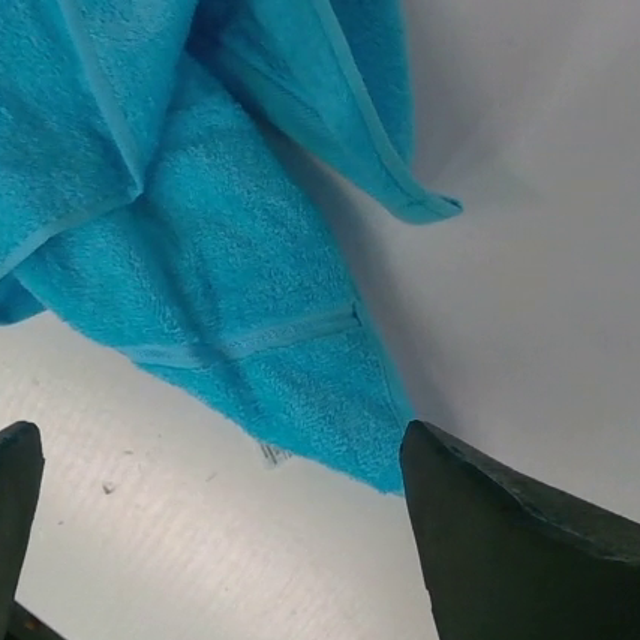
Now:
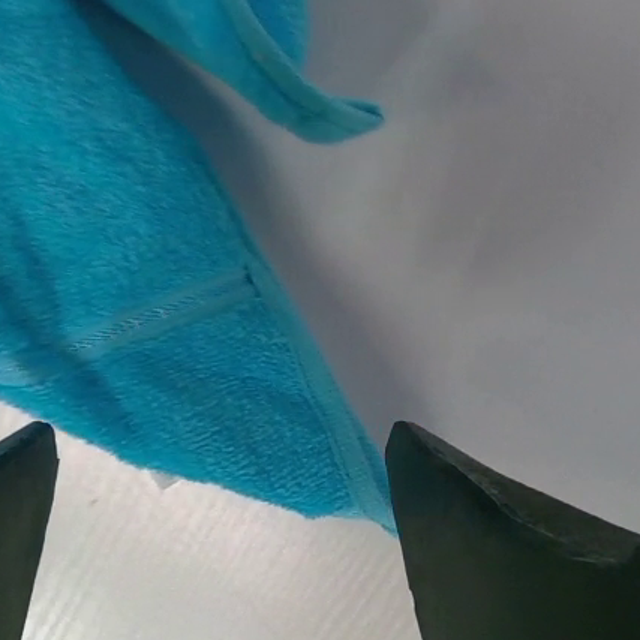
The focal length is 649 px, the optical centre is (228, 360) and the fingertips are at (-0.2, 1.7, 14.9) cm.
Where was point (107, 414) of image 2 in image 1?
[244, 397]
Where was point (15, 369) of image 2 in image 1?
[188, 356]
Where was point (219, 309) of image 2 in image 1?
[333, 330]
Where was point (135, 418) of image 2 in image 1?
[263, 403]
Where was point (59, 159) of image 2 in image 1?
[235, 220]
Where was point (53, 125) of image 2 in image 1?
[236, 198]
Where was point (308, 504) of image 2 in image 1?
[381, 479]
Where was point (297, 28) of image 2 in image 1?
[409, 149]
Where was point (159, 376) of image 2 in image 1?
[285, 374]
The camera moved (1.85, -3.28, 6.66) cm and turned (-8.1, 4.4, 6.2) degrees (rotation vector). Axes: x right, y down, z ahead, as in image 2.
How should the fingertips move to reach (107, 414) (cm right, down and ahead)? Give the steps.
In image 1: (244, 397)
Lens distortion: small
Without the rotation = (244, 397) rotated by (8.1, -4.4, -6.2) degrees = (193, 306)
Disparity in y = 306 - 414 = -108 px
Pixels from centre = 306 - 360 = -54 px
Depth = (focal length * move down - pixels from centre * move ahead) / disparity = (649 * (-3.28) - (-54) * 6.66) / (-108) = (-2128.72 - (-359.64)) / (-108) = -1769.08 / (-108) = 16.4 cm
Right of the camera = (x - centre x) * depth / focal length = (107 - 228) * 16.4 / 649 = -3.1 cm
Down from the camera = (y - centre y) * depth / focal length = (414 - 360) * 16.4 / 649 = 1.4 cm
Offset = (right, down, depth) - fingertips = (-3.1, 1.4, 16.4) - (-0.2, 1.7, 14.9) = (-2.9, -0.3, 1.5) cm
Between the fingers? maybe
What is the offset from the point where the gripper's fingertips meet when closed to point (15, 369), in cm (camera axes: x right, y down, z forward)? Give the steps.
In image 1: (188, 356)
Lens distortion: small
Without the rotation = (188, 356) rotated by (8.1, -4.4, -6.2) degrees = (132, 270)
Disparity in x = 132 - 15 = 117 px
Pixels from centre = 132 - 228 = -96 px
Depth = (focal length * move right - pixels from centre * move ahead) / disparity = (649 * 1.85 - (-96) * 6.66) / 117 = (1200.65 - (-639.36)) / 117 = 1840.01 / 117 = 15.7 cm
Right of the camera = (x - centre x) * depth / focal length = (15 - 228) * 15.7 / 649 = -5.2 cm
Down from the camera = (y - centre y) * depth / focal length = (369 - 360) * 15.7 / 649 = 0.2 cm
Offset = (right, down, depth) - fingertips = (-5.2, 0.2, 15.7) - (-0.2, 1.7, 14.9) = (-5.0, -1.5, 0.8) cm
Between the fingers? no
